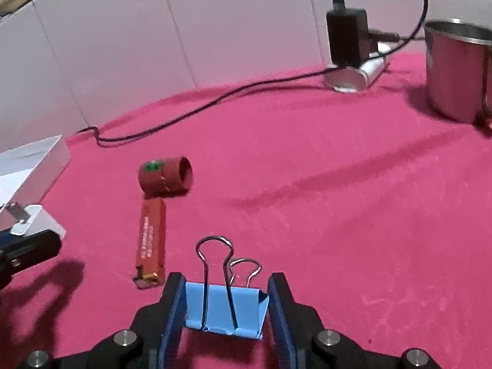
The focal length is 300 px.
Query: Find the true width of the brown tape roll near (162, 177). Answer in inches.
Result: 1.2 inches
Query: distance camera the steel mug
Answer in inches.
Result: 7.0 inches
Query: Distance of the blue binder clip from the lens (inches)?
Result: 4.3 inches
